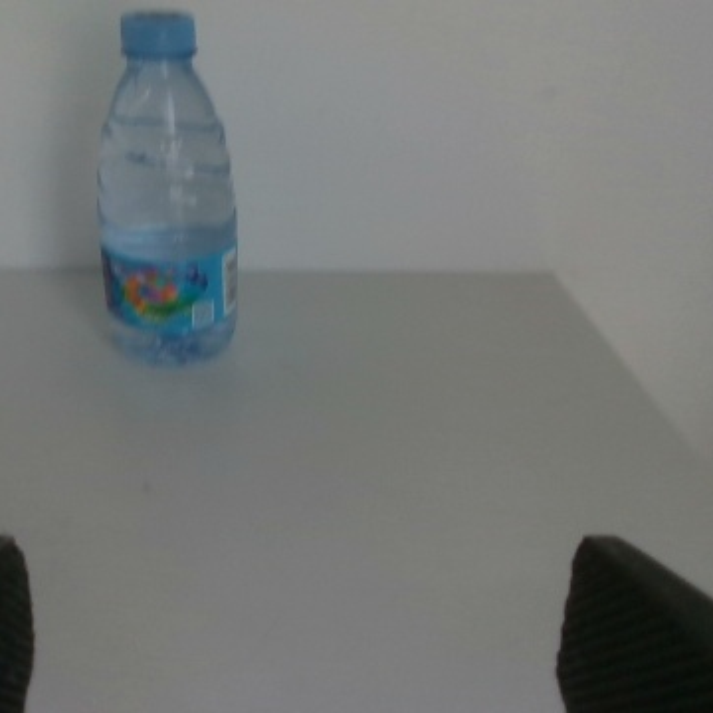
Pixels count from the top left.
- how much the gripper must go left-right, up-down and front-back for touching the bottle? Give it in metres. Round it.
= left: 0.05, then up: 0.00, then forward: 0.30
